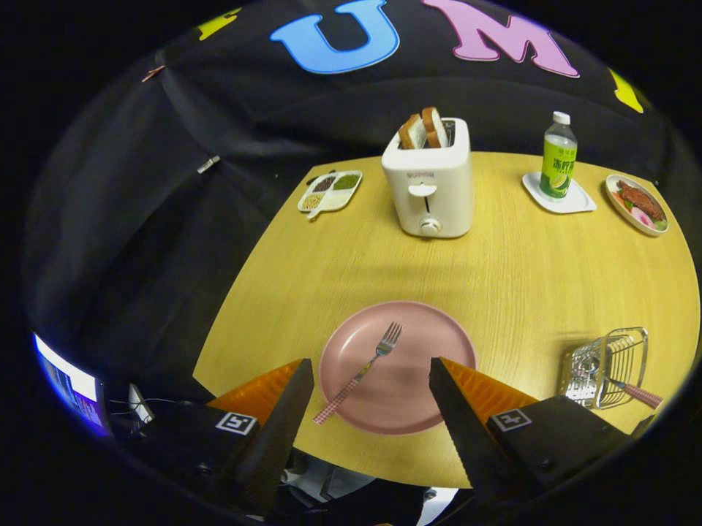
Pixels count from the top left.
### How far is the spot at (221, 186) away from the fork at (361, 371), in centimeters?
93.3 cm or so.

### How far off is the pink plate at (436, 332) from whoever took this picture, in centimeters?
Roughly 28.3 cm.

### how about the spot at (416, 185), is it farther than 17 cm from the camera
Yep

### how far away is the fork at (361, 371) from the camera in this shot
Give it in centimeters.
Somewhere near 28.4 cm.

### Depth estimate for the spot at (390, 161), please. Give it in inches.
I'd estimate 11.9 in.

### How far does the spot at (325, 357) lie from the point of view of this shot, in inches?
Roughly 11.8 in.

